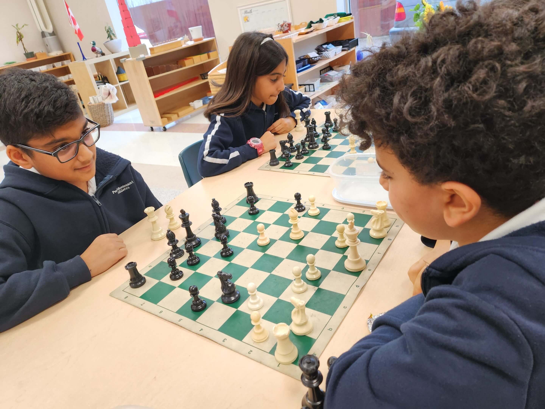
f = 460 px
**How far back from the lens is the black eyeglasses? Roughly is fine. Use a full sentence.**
The black eyeglasses has a depth from the camera of 92cm.

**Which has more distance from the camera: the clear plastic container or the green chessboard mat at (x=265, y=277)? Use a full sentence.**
In this photo, of the green chessboard mat at (x=265, y=277) and the clear plastic container, the more distant one is the clear plastic container.

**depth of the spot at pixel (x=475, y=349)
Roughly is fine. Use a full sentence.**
The spot at pixel (x=475, y=349) lies at roughly 43cm from the camera.

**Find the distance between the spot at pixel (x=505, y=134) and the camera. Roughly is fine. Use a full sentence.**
In camera coordinates, the spot at pixel (x=505, y=134) has a depth of 45cm.

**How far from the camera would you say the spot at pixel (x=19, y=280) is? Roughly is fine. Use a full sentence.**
From the viewpoint of this photo, the spot at pixel (x=19, y=280) is 77cm away.

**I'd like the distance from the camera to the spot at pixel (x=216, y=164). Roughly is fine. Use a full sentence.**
Looking through the camera, the spot at pixel (x=216, y=164) is about 117cm away.

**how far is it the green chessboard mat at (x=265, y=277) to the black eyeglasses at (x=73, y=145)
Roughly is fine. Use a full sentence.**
The straight-line distance between the green chessboard mat at (x=265, y=277) and the black eyeglasses at (x=73, y=145) is 48cm.

